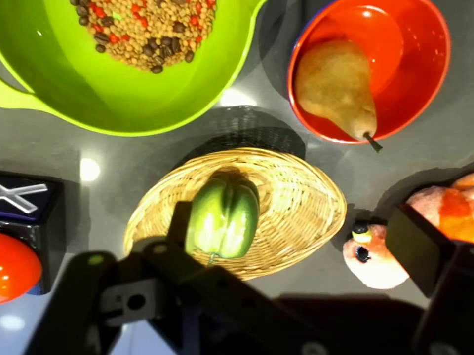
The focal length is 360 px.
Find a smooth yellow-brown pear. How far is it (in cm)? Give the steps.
Position in the image: (336, 86)
Edge pixels: (298, 104), (371, 93)
Size in pixels = sqrt((371 - 298)**2 + (104 - 93)**2) = 74 px
Physical size ~ 6.1 cm
Depth = focal length * physical size / size in pixels = 360 * 6.1 / 74 = 29.7 cm
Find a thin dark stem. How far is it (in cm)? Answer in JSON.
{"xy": [372, 142], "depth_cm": 28.7}
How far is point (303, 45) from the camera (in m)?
0.332
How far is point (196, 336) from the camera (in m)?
0.098
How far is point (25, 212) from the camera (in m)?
0.359
